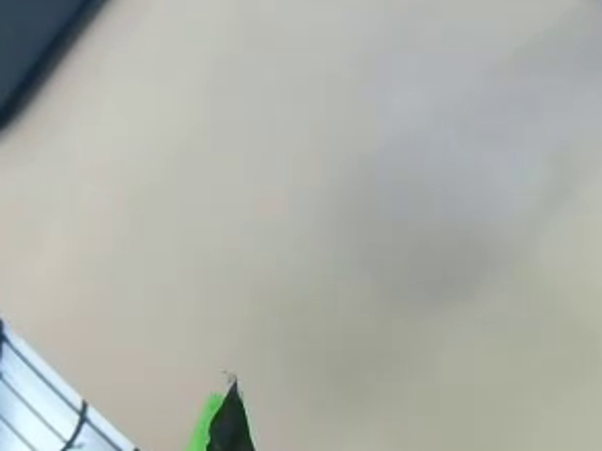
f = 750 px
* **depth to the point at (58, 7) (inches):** 15.4
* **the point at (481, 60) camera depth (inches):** 14.4
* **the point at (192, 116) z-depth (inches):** 15.5
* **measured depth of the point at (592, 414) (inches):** 14.7
